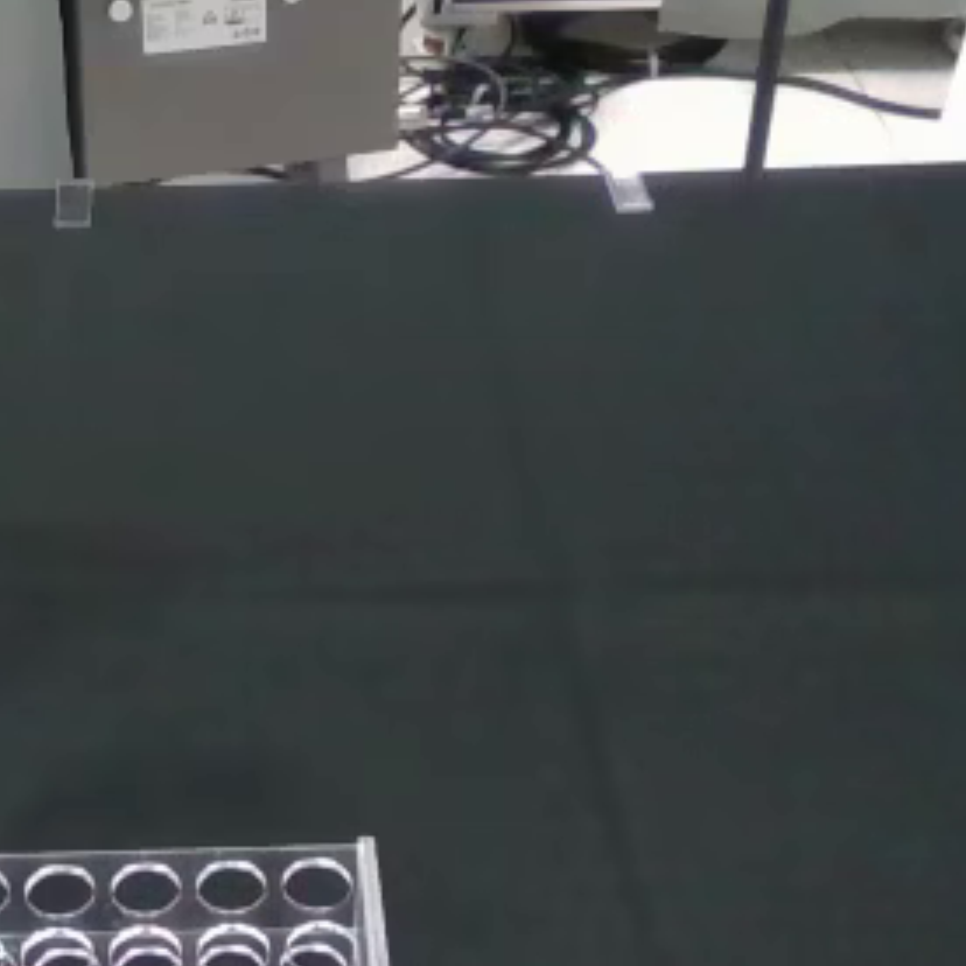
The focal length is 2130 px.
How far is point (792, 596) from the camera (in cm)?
80.8
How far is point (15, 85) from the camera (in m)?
1.739
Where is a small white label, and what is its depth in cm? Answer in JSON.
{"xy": [232, 15], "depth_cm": 208.6}
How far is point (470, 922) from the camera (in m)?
0.680
